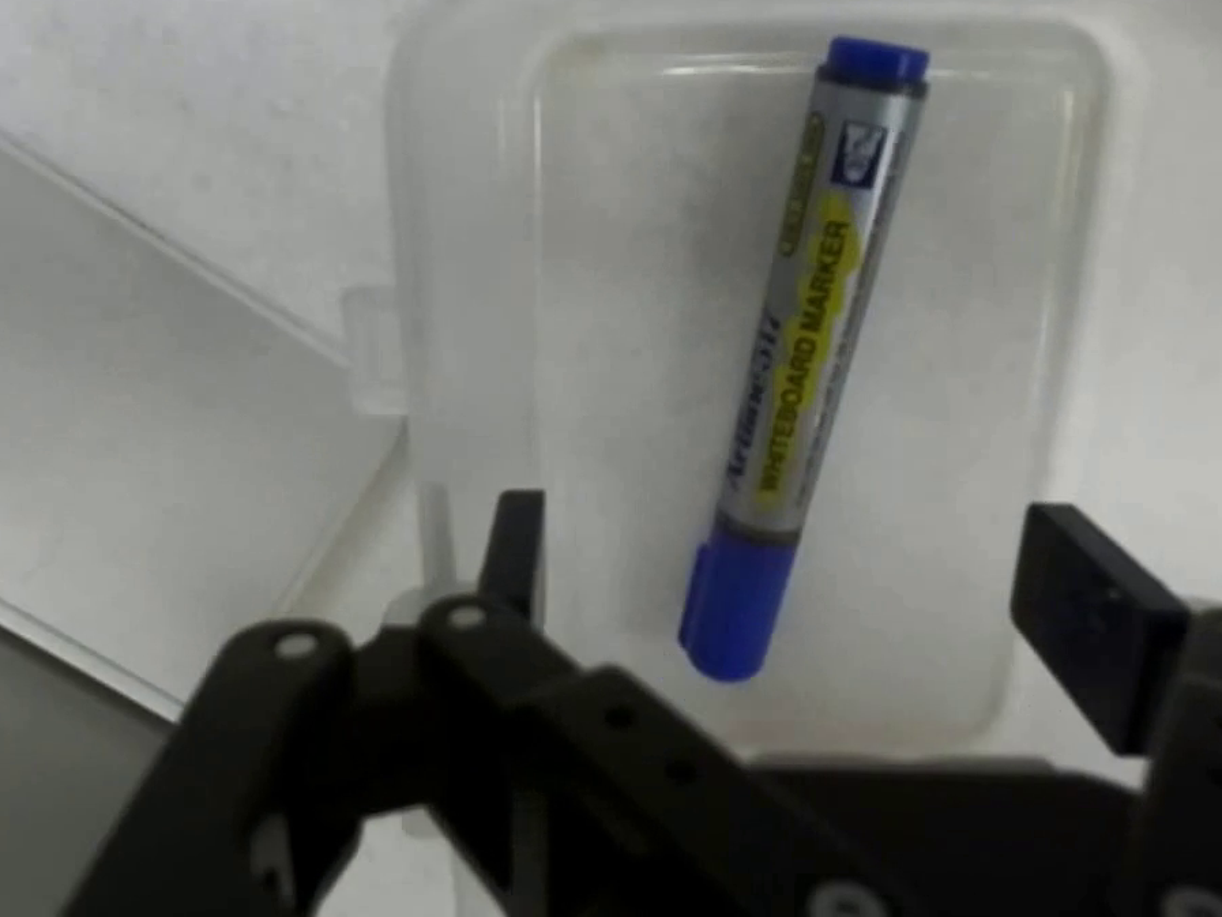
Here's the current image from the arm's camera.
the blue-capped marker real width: 2 centimeters.
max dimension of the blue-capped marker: 13 centimeters.
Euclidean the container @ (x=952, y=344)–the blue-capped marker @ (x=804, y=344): 4 centimeters.
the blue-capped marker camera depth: 18 centimeters.
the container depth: 20 centimeters.
